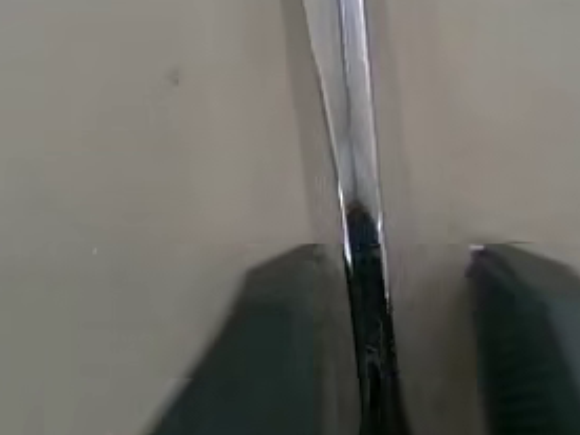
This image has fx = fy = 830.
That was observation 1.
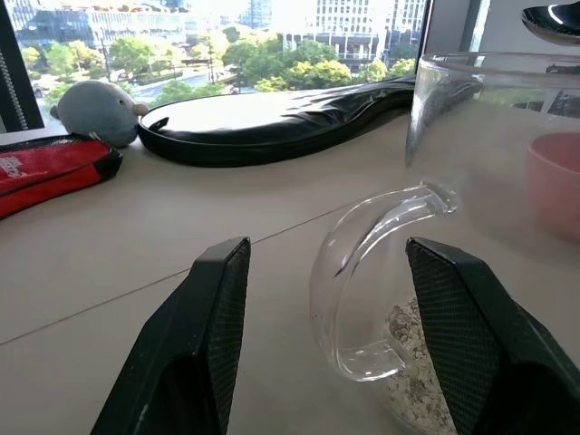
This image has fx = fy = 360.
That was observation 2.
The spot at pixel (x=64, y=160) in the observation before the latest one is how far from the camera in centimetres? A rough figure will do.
~11 centimeters
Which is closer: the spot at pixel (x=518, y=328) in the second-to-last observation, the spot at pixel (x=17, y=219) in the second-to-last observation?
the spot at pixel (x=518, y=328) in the second-to-last observation
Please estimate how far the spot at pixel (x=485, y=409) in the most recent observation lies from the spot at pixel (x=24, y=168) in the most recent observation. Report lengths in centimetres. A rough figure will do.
~29 centimeters
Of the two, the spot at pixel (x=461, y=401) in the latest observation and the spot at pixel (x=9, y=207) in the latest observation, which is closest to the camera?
the spot at pixel (x=461, y=401) in the latest observation
